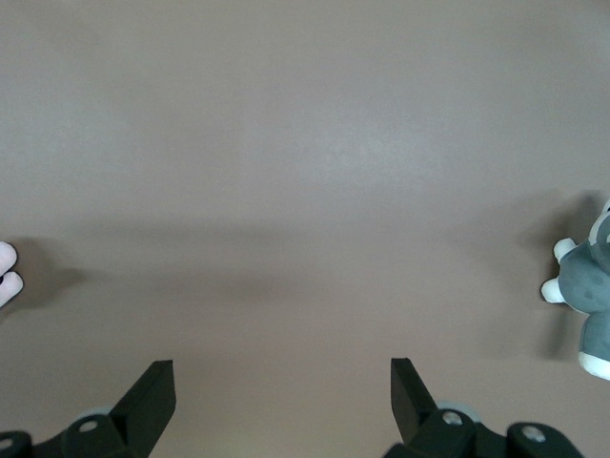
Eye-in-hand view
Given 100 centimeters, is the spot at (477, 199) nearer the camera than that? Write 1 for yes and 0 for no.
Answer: 1
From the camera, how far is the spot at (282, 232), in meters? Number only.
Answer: 0.619
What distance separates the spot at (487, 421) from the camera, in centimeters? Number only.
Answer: 66.4
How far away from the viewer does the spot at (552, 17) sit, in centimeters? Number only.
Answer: 57.6
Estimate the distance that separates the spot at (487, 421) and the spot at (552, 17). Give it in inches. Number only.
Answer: 27.2
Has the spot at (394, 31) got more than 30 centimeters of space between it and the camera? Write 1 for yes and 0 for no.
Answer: 1
